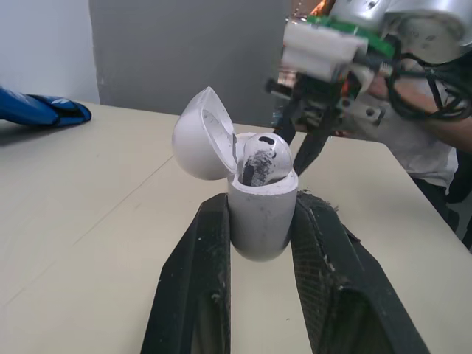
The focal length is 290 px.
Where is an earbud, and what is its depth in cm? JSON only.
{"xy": [268, 162], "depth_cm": 7.9}
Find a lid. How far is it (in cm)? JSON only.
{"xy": [203, 138], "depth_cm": 7.1}
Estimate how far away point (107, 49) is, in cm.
79.0
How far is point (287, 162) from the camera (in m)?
0.080
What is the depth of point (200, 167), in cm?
7.6
